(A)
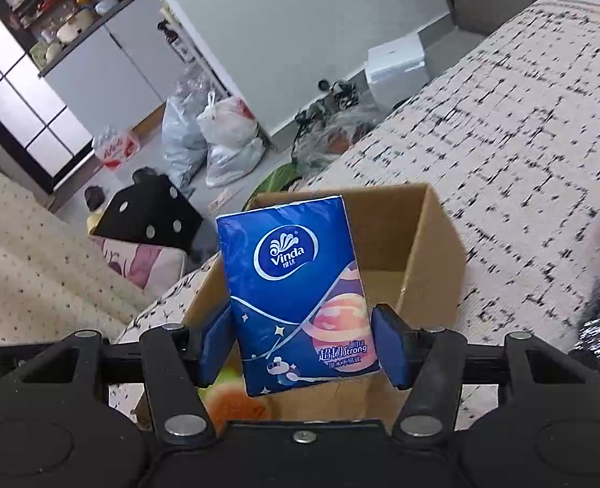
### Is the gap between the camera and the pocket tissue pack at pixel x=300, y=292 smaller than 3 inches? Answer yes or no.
No.

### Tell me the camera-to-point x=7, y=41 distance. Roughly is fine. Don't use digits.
Seventy-seven inches.

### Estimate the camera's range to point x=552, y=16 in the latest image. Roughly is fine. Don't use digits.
Fifteen inches.

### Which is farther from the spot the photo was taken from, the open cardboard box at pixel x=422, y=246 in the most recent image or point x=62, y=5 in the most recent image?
Point x=62, y=5 in the most recent image.

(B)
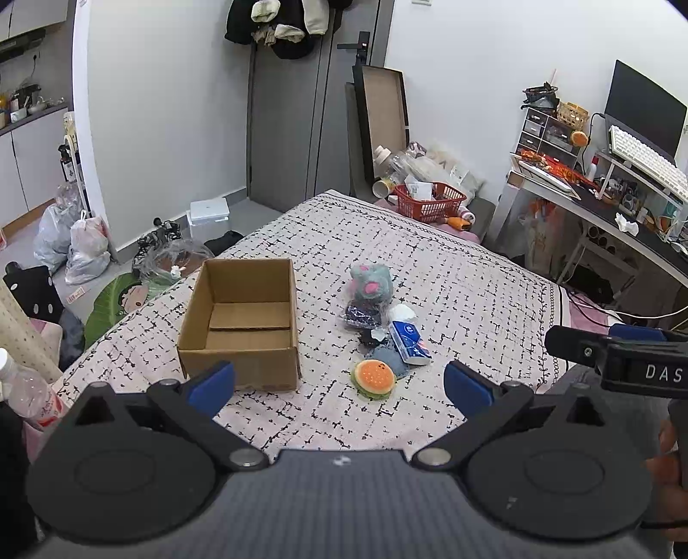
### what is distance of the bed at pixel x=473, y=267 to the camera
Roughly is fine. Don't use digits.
Twenty-eight inches.

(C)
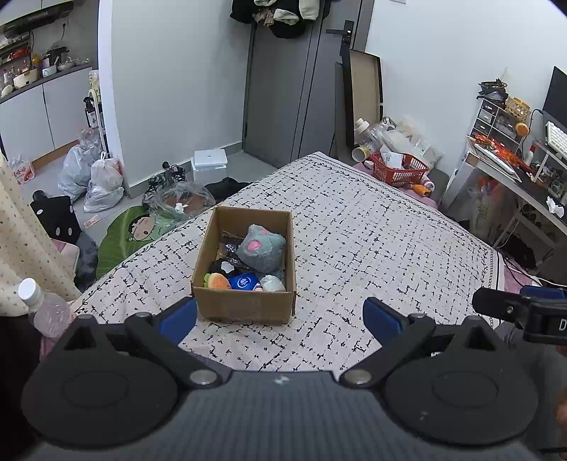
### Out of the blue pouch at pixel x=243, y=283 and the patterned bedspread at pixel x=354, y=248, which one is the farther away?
The patterned bedspread.

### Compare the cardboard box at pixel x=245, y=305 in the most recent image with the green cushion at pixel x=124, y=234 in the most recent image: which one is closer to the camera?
The cardboard box.

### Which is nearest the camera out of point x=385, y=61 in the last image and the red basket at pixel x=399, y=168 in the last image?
The red basket at pixel x=399, y=168 in the last image.

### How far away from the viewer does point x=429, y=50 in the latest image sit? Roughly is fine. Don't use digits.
Thirty-two inches.

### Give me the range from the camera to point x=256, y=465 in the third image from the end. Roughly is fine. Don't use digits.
Two inches.

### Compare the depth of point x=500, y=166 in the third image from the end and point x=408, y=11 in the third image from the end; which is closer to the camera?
Point x=500, y=166 in the third image from the end.

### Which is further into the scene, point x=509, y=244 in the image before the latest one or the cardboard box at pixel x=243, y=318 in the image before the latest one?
Point x=509, y=244 in the image before the latest one.

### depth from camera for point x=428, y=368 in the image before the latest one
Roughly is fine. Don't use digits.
Nineteen inches.

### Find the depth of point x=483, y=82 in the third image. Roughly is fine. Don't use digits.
Twenty-eight inches.

